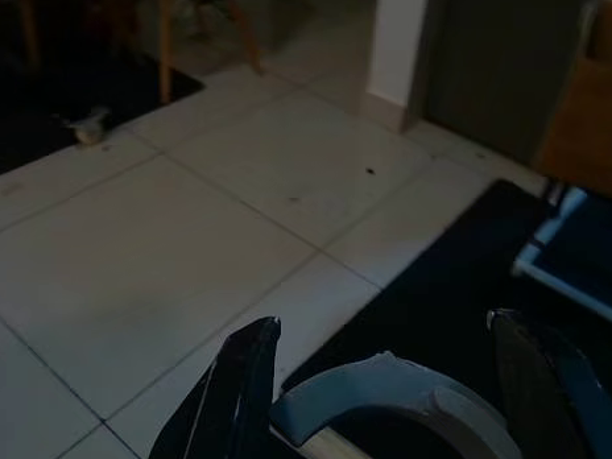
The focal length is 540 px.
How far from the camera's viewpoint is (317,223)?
1.265 m

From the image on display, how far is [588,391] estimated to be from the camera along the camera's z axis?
0.074 m

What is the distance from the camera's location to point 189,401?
0.083 meters

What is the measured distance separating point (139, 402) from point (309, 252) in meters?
0.467

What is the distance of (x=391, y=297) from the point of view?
1079mm

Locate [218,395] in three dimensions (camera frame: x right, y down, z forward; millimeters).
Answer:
(-13, 25, 80)

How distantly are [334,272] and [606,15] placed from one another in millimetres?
685

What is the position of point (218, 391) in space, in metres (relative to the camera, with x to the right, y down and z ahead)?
(-0.013, 0.024, 0.081)

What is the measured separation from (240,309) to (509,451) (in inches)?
39.62

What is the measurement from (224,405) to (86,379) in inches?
38.63

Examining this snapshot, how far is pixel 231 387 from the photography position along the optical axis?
81 millimetres

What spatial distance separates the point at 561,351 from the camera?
82 mm

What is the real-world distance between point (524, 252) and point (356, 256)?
380mm

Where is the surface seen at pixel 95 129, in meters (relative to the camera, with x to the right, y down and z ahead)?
(-0.550, -0.260, 1.463)

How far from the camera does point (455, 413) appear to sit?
9.1 cm

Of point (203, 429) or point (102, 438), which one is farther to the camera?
point (102, 438)

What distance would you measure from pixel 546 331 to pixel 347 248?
3.680 ft

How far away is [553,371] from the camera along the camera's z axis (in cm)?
7.6

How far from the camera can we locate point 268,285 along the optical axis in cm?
111.9
